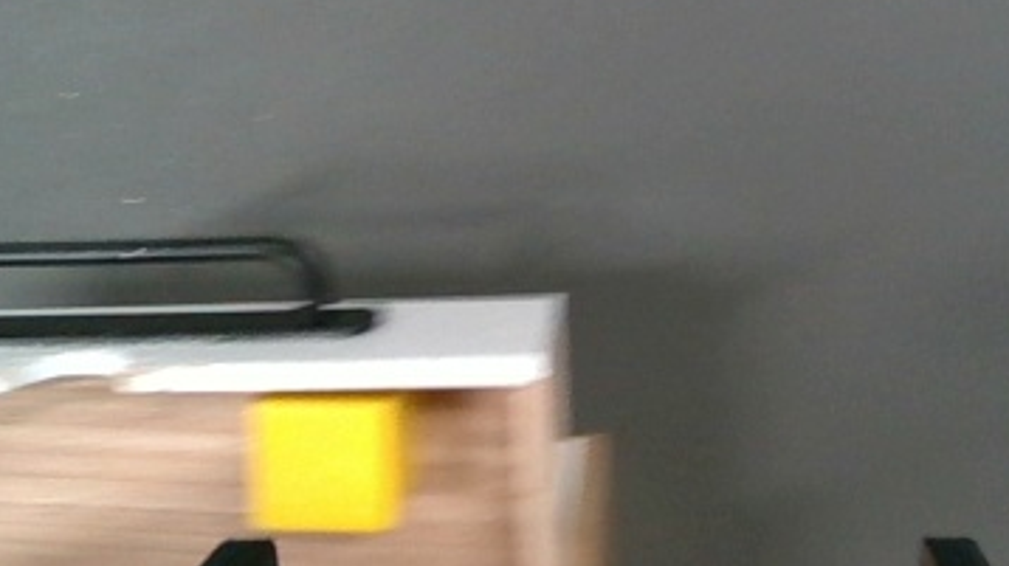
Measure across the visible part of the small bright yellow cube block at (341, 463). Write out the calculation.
True span ≈ 5.5 cm
Opposite edges: (249, 463), (404, 463)
Span in the image = 404 - 249 = 155 px
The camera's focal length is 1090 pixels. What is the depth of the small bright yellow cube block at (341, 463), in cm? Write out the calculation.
Depth = focal length * true span / span in the image = 1090 * 5.5 / 155 = 38.7 cm
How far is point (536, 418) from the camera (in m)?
0.400
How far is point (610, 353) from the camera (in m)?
0.564
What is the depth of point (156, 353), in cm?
38.0
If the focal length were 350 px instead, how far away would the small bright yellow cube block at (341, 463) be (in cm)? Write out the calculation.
Depth = focal length * true span / span in the image = 350 * 5.5 / 155 = 12.4 cm
